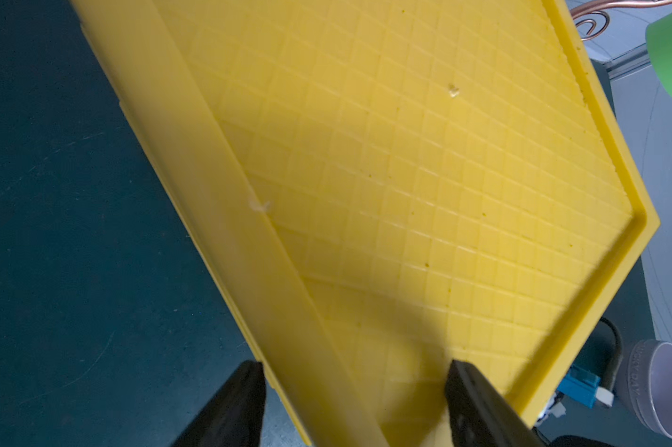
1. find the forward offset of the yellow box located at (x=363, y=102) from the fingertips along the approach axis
Roughly 40 millimeters.
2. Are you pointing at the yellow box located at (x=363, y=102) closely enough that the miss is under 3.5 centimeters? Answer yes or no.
No.
